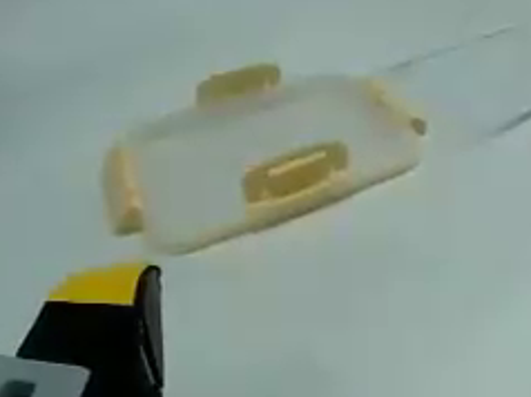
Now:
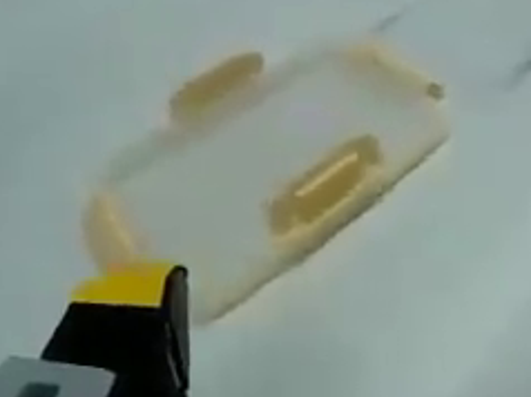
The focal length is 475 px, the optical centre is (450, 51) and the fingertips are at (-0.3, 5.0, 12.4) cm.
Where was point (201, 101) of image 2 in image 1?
[222, 92]
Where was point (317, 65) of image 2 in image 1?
[328, 91]
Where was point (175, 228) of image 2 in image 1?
[174, 184]
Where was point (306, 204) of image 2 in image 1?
[275, 182]
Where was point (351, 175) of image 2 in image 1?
[318, 169]
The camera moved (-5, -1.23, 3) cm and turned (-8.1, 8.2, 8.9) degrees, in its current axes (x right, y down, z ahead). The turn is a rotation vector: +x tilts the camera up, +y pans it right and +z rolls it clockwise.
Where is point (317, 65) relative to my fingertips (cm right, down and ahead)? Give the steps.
In image 1: (328, 91)
Lens distortion: small
Without the rotation = (328, 91) rotated by (8.1, -8.2, -8.9) degrees = (256, 49)
Parallax in x = 256 - 317 = -61 px
Pixels from centre = 256 - 450 = -194 px
Depth = (focal length * move right - pixels from centre * move ahead) / parallax = (475 * (-5) - (-194) * 3) / (-61) = (-2375 - (-582)) / (-61) = -1793 / (-61) = 29.4 cm
Right of the camera ≈ -8.5 cm
Down from the camera ≈ 0.9 cm
Offset = (right, down, depth) - fingertips = (-8.5, 0.9, 29.4) - (-0.3, 5.0, 12.4) = (-8.2, -4.1, 17.0) cm
Between the fingers? no
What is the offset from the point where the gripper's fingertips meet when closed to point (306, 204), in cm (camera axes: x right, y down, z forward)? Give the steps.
In image 1: (275, 182)
Lens distortion: large, but it has little effect on this depth
Without the rotation = (275, 182) rotated by (8.1, -8.2, -8.9) degrees = (219, 149)
Parallax in x = 219 - 306 = -87 px
Pixels from centre = 219 - 450 = -231 px
Depth = (focal length * move right - pixels from centre * move ahead) / parallax = (475 * (-5) - (-231) * 3) / (-87) = (-2375 - (-693)) / (-87) = -1682 / (-87) = 19.3 cm
Right of the camera ≈ -6.3 cm
Down from the camera ≈ 6.7 cm
Offset = (right, down, depth) - fingertips = (-6.3, 6.7, 19.3) - (-0.3, 5.0, 12.4) = (-6.0, 1.7, 6.9) cm
Between the fingers? no
